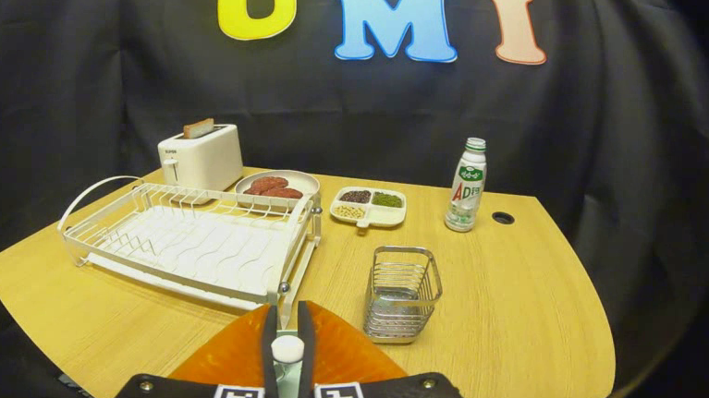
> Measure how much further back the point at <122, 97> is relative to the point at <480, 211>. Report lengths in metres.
0.156
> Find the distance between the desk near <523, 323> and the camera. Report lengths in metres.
0.326
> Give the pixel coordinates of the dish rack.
<195, 242>
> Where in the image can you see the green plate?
can't see any green plate
